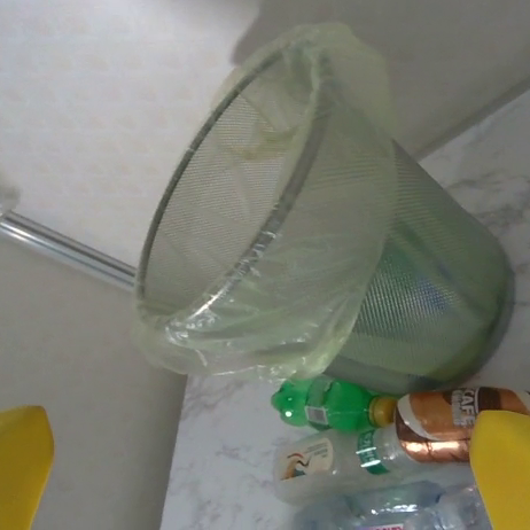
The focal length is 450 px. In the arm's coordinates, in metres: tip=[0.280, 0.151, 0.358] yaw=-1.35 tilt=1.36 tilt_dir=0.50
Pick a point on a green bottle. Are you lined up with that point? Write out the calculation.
Green bottle: at (321, 403)
Where the gripper would land, going straight down: right of the image
Error right in the image ≈ -0.246 m
Error up in the image ≈ 0.198 m
Image right, in the arm's axes = (cos(yaw), sin(yaw)) = (cos(-1.35), sin(-1.35)) = (0.219, -0.976)
Image up, in the arm's axes = (-sin(yaw), cos(yaw)) = (0.976, 0.219)
Move = error right * image right + error up * image up = -0.246 * (0.219, -0.976) + 0.198 * (0.976, 0.219) = (0.139, 0.283) m
Goal = tip + move = (0.280, 0.151) + (0.139, 0.283) = (0.419, 0.434) m
Length of the move = sqrt(0.139^2 + 0.283^2) = 0.315 m
Lined up (within 0.02 m)? 0.315 >= 0.02, so no
